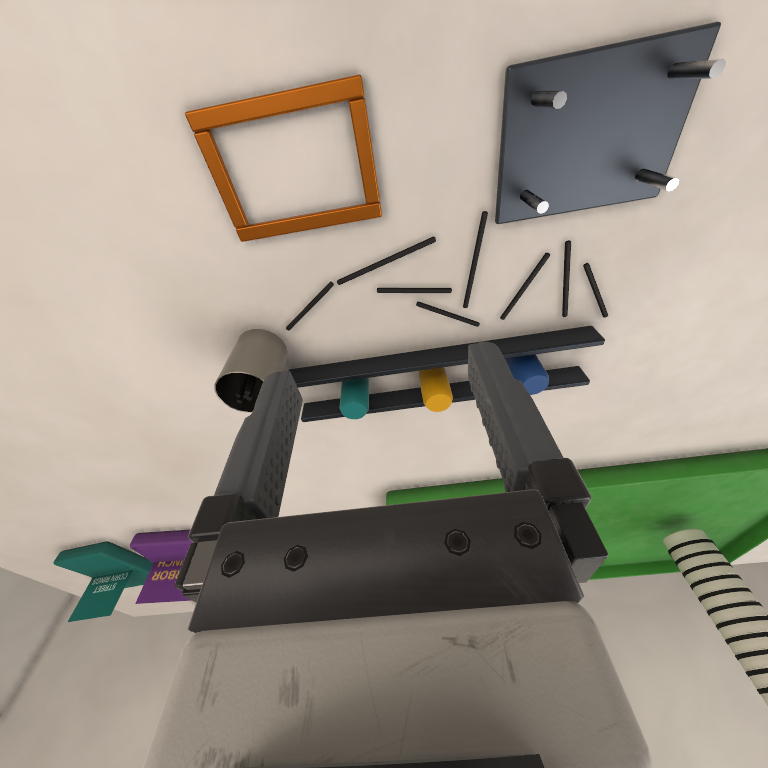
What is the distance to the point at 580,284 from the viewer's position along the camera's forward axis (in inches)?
15.46

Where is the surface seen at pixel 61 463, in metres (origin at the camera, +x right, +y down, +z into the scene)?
(-0.592, 0.146, 0.596)

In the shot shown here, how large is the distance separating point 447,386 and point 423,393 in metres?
0.033

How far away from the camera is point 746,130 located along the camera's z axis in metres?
0.296

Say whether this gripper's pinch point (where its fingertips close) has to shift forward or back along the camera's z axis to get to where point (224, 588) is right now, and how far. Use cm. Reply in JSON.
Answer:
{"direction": "back", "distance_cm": 6.9}

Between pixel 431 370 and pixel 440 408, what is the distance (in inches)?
2.16

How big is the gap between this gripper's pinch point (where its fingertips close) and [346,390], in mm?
317

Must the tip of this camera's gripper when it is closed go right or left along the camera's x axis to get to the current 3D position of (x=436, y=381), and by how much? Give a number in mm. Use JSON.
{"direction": "right", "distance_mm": 72}

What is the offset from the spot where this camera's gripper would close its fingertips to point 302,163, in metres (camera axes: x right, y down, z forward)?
(-0.074, -0.200, 0.171)

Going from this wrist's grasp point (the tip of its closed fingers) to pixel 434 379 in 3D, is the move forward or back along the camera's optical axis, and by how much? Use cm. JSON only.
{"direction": "forward", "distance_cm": 31.0}

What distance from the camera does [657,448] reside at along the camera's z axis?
0.630m

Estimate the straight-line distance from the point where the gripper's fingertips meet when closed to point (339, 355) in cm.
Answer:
32.9

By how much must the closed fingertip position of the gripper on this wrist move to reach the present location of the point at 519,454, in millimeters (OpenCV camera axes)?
(37, 23, -46)

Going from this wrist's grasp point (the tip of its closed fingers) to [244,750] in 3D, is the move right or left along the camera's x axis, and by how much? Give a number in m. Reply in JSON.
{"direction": "left", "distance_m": 0.018}

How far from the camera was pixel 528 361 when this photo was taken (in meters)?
0.423

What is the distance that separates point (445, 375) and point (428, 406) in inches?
2.07

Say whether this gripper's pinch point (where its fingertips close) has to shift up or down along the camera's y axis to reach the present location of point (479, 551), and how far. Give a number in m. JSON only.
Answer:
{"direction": "down", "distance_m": 0.035}

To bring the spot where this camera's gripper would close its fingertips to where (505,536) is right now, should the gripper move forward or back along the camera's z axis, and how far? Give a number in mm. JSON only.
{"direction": "back", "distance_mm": 70}

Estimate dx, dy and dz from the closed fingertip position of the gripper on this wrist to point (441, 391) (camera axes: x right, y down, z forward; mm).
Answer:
(76, 14, 294)

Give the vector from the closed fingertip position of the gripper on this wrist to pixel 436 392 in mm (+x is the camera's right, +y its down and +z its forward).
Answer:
(70, 15, 294)
